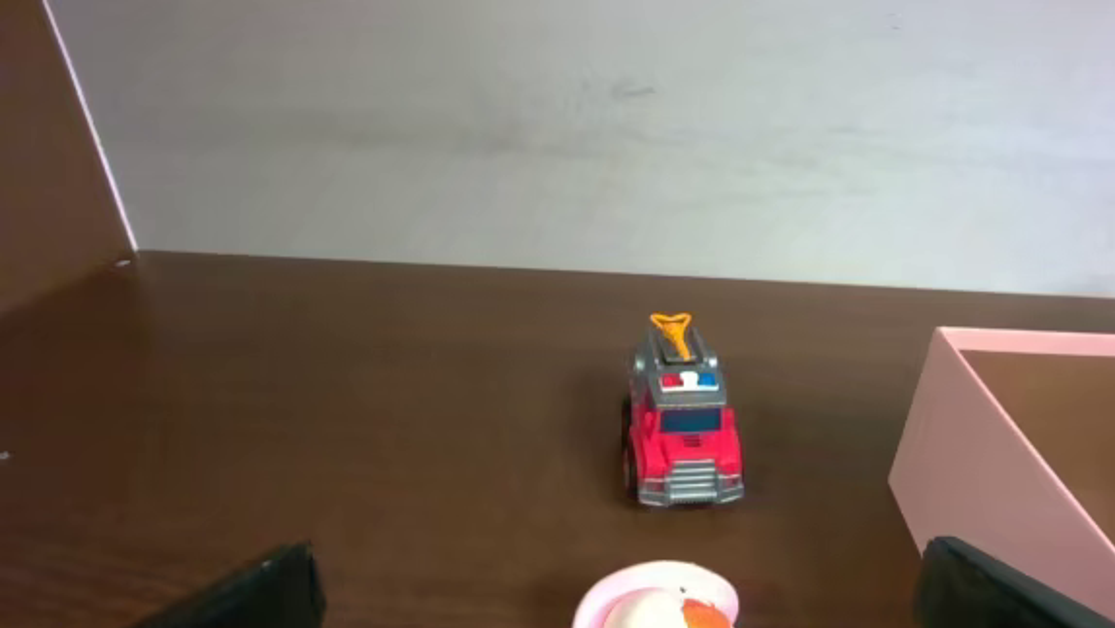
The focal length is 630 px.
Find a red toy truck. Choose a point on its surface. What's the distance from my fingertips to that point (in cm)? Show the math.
Where the fingertips would meet: at (617, 574), depth ≈ 9.5 cm
Red toy truck: at (684, 455), depth ≈ 33.4 cm
Ahead = object depth - fingertip depth = 33.4 - 9.5 = 23.9 cm
Right of the fingertips ≈ 3.3 cm
Down from the fingertips ≈ 2.1 cm
Straight-line distance = √(ahead² + right² + down²) = √(23.9² + 3.3² + 2.1²) = 24.2 cm
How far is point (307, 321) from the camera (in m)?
0.529
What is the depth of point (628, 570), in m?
0.255
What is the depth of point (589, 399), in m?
0.436
